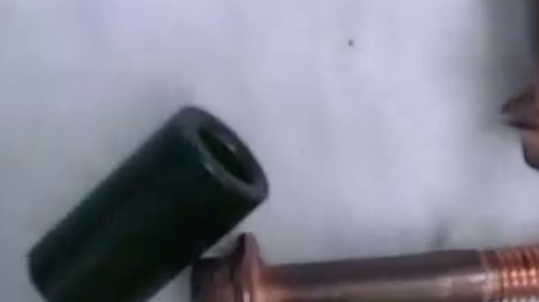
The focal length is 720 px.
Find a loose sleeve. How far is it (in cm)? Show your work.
Location: (147, 219)
Opposite edges: (105, 178), (186, 267)
Size in the image = sqrt((186 - 105)**2 + (267 - 178)**2) = 120 px
True size ~ 1.8 cm
Depth = focal length * true size / size in the image = 720 * 1.8 / 120 = 10.8 cm
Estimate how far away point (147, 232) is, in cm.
10.7
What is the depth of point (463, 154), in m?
0.118
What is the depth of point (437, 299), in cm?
11.9
